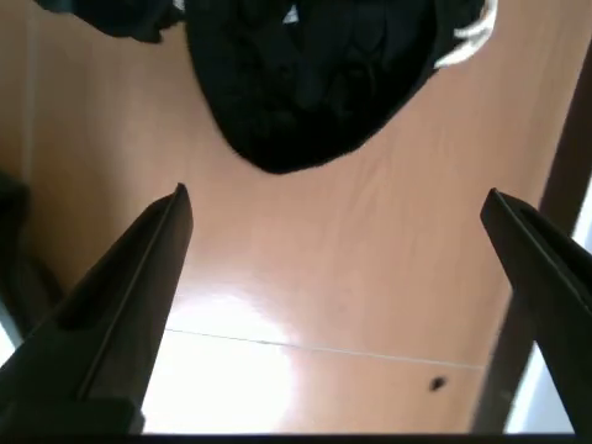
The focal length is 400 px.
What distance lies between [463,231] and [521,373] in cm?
27.4

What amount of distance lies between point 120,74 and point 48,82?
0.11 meters

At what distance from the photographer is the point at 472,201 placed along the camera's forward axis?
656 mm

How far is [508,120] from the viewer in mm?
629

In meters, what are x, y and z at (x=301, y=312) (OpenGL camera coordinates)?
(0.011, -0.156, -0.689)

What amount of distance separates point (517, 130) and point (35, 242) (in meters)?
0.80

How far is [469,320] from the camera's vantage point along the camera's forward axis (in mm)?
705

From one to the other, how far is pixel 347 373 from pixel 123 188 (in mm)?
495

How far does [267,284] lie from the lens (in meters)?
0.68

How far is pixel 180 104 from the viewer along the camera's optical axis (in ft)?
2.00

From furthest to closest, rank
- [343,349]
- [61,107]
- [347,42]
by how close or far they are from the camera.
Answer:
1. [343,349]
2. [61,107]
3. [347,42]

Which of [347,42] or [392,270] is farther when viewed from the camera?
[392,270]

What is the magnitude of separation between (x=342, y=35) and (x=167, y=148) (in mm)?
413

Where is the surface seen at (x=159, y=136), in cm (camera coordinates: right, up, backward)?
(-20.8, 13.1, -61.8)

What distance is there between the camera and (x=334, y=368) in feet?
2.35

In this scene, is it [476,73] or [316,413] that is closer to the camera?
[476,73]

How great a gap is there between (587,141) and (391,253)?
359 mm

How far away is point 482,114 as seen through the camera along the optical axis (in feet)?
2.05

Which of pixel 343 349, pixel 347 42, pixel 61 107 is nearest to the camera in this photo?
pixel 347 42

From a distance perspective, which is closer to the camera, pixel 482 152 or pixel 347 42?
pixel 347 42

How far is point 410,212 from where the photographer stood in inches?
25.84

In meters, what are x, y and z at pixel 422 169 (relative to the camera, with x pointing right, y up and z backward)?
(0.206, 0.085, -0.641)

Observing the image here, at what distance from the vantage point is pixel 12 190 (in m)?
0.56
